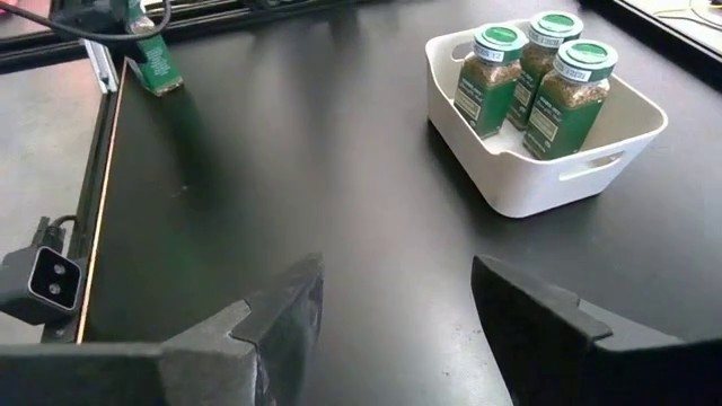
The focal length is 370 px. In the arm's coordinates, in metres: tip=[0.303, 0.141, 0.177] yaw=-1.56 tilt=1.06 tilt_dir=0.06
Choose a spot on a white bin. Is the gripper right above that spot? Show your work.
White bin: pixel (525, 185)
Going straight down, the gripper lands at: (401, 402)
Error right in the picture ≈ 0.109 m
Error up in the picture ≈ 0.145 m
Picture right, in the arm's axes = (cos(yaw), sin(yaw)) = (cos(-1.56), sin(-1.56)) = (0.011, -1.000)
Picture up, in the arm's axes = (-sin(yaw), cos(yaw)) = (1.000, 0.011)
Move = error right × picture right + error up × picture up = 0.109 × (0.011, -1.000) + 0.145 × (1.000, 0.011) = (0.146, -0.107) m
Goal = tip + move = (0.303, 0.141) + (0.146, -0.107) = (0.449, 0.034) m
Distance to move = √(0.146² + (-0.107)²) = 0.181 m
Lined up (within 0.02 m)? 0.181 ≥ 0.02, so no
